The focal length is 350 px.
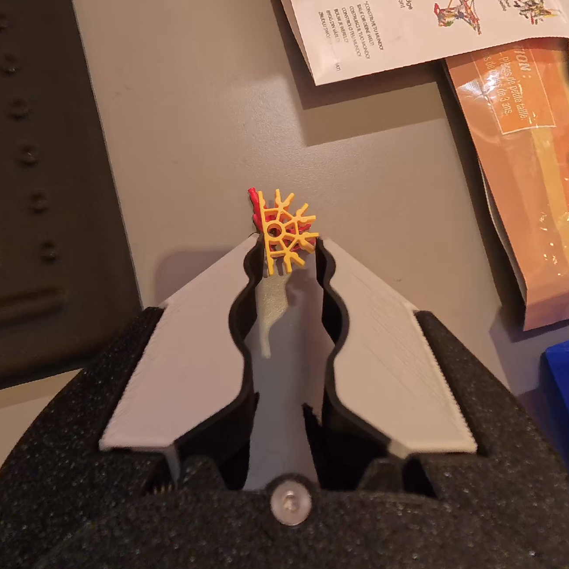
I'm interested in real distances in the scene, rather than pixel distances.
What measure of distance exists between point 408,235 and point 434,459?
13.2 centimetres

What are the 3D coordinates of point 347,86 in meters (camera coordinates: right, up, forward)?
(0.034, 0.106, 0.184)

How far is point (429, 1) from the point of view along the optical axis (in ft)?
0.533

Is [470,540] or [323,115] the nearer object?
[470,540]

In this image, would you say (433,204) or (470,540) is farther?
(433,204)

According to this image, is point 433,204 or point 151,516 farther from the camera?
point 433,204

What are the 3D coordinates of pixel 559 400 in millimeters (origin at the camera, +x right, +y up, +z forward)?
(133, -56, 169)

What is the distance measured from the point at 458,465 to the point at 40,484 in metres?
0.069

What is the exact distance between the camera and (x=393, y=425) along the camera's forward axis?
0.066 metres

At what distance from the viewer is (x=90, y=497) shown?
0.057 m

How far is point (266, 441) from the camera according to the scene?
16.2cm

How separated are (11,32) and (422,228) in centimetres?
21.0

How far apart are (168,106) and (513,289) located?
0.645ft

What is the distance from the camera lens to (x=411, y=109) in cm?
18.3

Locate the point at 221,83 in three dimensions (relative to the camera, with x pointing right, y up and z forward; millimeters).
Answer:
(-32, 104, 180)

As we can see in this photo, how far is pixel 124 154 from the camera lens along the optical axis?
0.573 feet

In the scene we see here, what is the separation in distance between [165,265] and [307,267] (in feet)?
0.222

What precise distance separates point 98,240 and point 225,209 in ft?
0.189

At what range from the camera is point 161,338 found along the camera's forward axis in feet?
0.283

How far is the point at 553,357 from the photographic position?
140mm

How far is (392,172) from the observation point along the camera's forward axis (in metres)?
0.179
